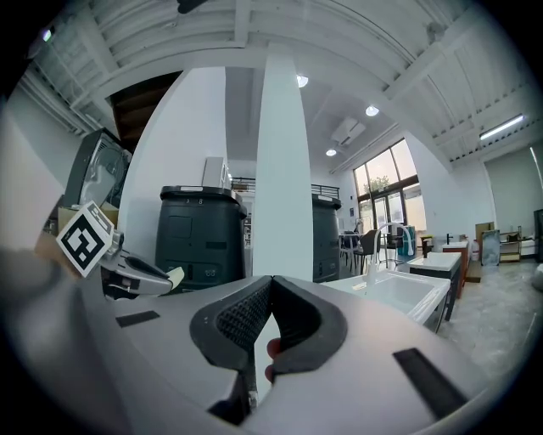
(1) I want to know how far pixel (x=321, y=115) is from the camera. Reply in plain English.
Solution: In this image, the depth of pixel (x=321, y=115) is roughly 411.0cm.
(2) From the camera's point of view, which is nearer: pixel (x=232, y=206) or pixel (x=356, y=216)? Reply in plain English.
Solution: When pixel (x=232, y=206) and pixel (x=356, y=216) are compared by distance to the camera, the closer is pixel (x=232, y=206).
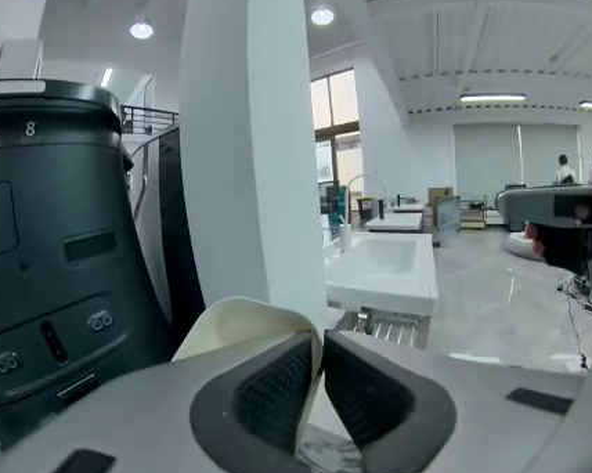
(3) I want to know how far pixel (x=446, y=234) is from the camera. Reply in plain English.
Solution: In this image, the depth of pixel (x=446, y=234) is roughly 388.1cm.
(4) From the camera's point of view, which is nearer: pixel (x=310, y=104) or pixel (x=284, y=201)? Reply in plain English.
Solution: When pixel (x=310, y=104) and pixel (x=284, y=201) are compared by distance to the camera, the closer is pixel (x=284, y=201).
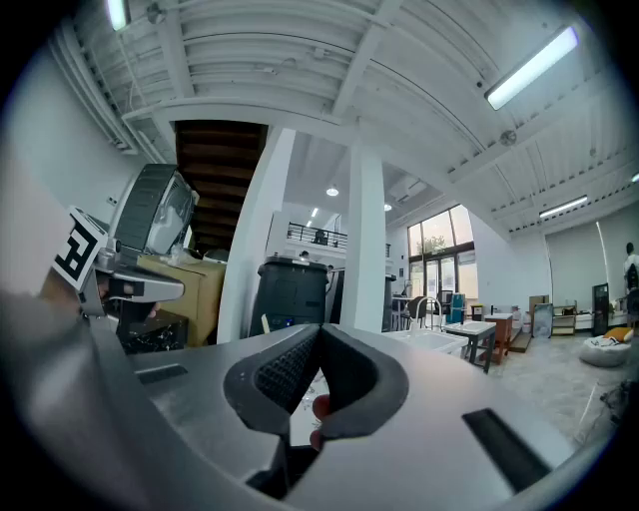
(5) I want to know how far pixel (x=282, y=249) is from the camera. Reply in plain English.
Solution: In this image, the depth of pixel (x=282, y=249) is roughly 222.9cm.
(6) From the camera's point of view, which is nearer: pixel (x=422, y=315) or pixel (x=320, y=146)? Reply in plain English.
Solution: When pixel (x=422, y=315) and pixel (x=320, y=146) are compared by distance to the camera, the closer is pixel (x=422, y=315).
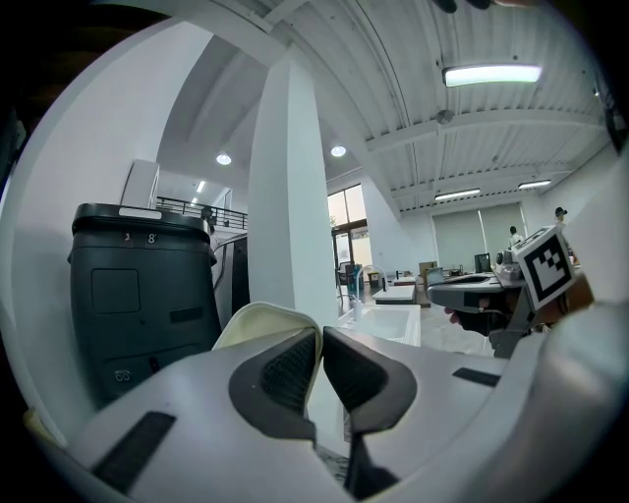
(7) I want to know how far pixel (x=325, y=297) is from the camera. Reply in plain English.
Solution: In this image, the depth of pixel (x=325, y=297) is roughly 45.4cm.
(8) From the camera's point of view, which is nearer: pixel (x=232, y=182) or pixel (x=420, y=219)? Reply in plain English.
Solution: When pixel (x=232, y=182) and pixel (x=420, y=219) are compared by distance to the camera, the closer is pixel (x=420, y=219).
